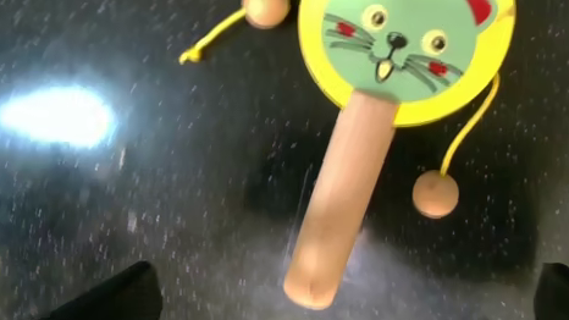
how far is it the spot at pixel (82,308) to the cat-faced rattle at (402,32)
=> Roughly 88 millimetres.
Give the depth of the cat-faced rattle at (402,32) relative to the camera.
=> Roughly 90 millimetres.
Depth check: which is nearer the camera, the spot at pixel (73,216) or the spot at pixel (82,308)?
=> The spot at pixel (82,308).
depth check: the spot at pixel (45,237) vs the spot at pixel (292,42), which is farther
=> The spot at pixel (45,237).
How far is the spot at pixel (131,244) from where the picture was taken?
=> Roughly 144 millimetres.
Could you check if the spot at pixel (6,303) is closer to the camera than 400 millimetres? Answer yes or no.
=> Yes.
